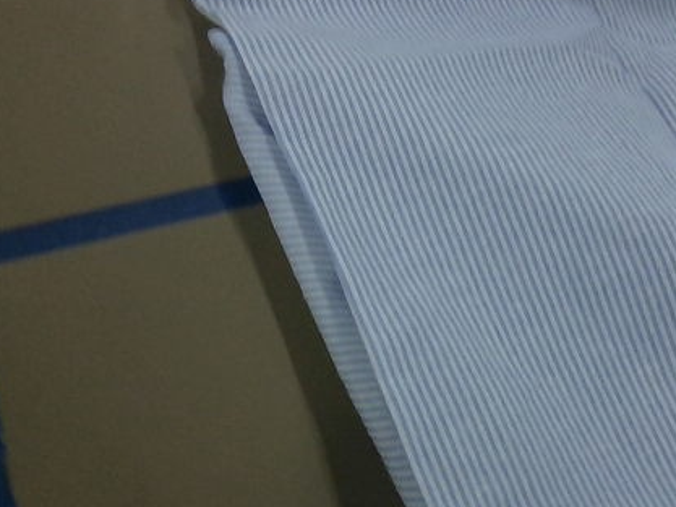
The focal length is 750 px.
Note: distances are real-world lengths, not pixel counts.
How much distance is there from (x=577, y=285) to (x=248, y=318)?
0.295 ft

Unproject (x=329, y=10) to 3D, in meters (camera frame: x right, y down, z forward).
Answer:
(-0.002, -0.073, 0.233)

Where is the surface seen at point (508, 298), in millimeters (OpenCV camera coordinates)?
(45, 12, 195)

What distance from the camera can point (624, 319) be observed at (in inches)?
7.62

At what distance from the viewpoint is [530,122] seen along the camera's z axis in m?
0.22

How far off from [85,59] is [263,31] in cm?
5.4

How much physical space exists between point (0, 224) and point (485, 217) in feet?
0.43

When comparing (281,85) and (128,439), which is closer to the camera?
(128,439)

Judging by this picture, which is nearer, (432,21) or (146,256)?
(146,256)

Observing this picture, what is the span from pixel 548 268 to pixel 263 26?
11.0 centimetres

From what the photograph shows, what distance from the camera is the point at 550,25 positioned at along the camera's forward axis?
242 mm

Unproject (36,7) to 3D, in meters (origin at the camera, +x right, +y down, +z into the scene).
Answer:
(-0.090, -0.074, 0.239)

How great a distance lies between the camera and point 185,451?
0.20m

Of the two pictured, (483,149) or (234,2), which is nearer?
(483,149)

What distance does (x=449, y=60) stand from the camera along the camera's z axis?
22.8 cm

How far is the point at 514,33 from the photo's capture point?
238mm

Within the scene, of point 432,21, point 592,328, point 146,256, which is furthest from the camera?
point 432,21

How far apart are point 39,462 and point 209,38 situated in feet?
0.42

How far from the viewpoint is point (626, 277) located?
0.20 m

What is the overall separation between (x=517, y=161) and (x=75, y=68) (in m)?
0.13

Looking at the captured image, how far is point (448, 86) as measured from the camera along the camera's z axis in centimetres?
22.2

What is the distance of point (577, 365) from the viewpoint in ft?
0.63

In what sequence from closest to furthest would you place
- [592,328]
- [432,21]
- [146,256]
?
[592,328] < [146,256] < [432,21]
